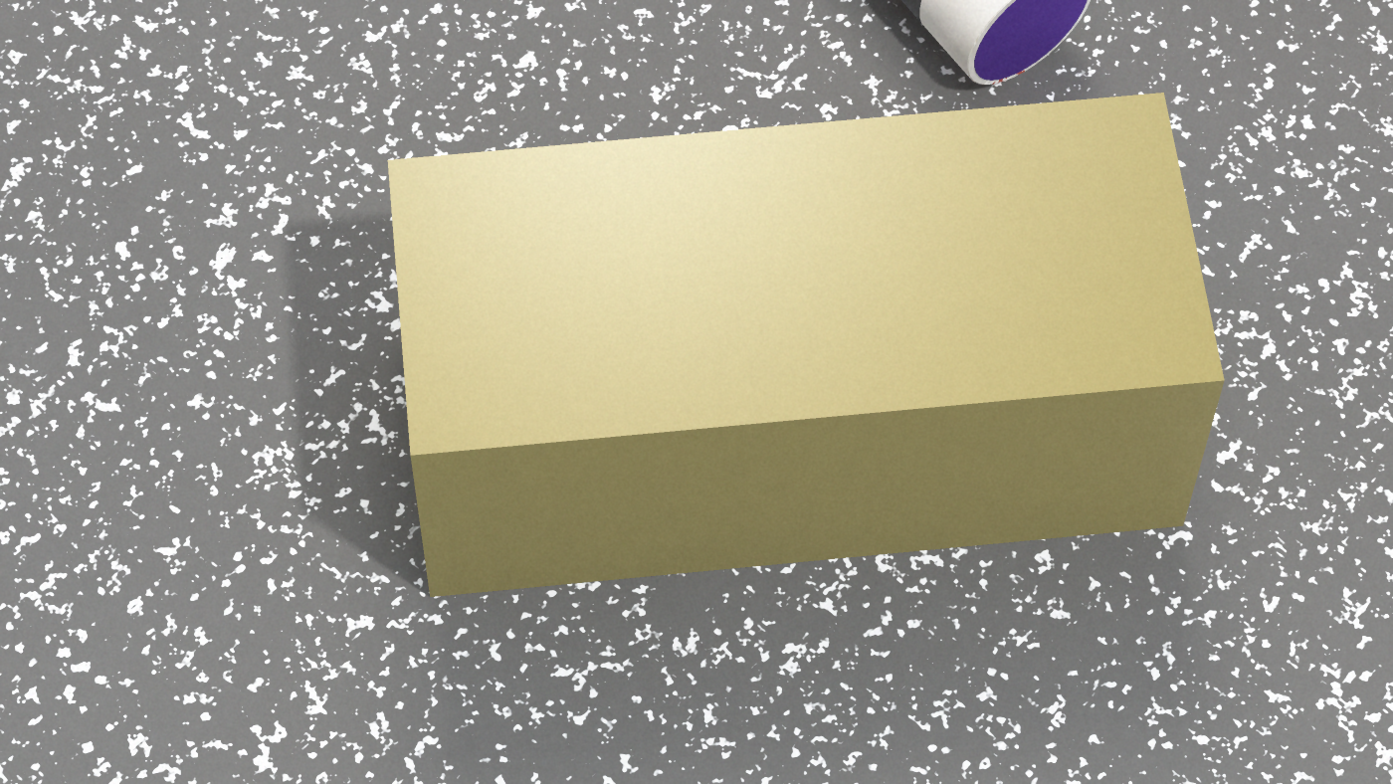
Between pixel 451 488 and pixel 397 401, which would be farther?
pixel 397 401

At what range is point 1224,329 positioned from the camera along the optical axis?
1.809 feet

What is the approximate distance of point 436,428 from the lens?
1.607 feet

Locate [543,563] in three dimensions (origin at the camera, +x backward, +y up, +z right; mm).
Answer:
(-522, -26, -23)

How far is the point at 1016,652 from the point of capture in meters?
0.52

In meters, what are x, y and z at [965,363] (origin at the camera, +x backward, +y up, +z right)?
(-0.495, 0.004, 0.039)

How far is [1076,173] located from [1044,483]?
4.6cm

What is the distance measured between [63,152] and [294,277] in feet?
0.15

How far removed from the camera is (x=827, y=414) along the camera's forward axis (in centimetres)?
49.1

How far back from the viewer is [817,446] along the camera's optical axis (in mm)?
498

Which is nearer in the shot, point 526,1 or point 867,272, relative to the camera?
point 867,272

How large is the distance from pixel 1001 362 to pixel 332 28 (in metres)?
0.14

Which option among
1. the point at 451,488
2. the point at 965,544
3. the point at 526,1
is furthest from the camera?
the point at 526,1

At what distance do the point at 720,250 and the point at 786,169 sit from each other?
0.056 feet

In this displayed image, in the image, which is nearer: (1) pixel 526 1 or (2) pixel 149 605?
(2) pixel 149 605

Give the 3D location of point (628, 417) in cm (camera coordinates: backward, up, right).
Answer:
(-49.1, -0.4, -1.0)

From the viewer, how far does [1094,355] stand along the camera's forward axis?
1.628 ft

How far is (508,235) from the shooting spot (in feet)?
1.66

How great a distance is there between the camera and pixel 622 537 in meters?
0.52

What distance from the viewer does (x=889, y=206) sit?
50.8cm

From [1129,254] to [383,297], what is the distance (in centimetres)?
12.3

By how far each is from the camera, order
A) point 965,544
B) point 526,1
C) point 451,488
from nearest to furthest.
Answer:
point 451,488, point 965,544, point 526,1

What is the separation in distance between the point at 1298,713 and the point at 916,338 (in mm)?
84
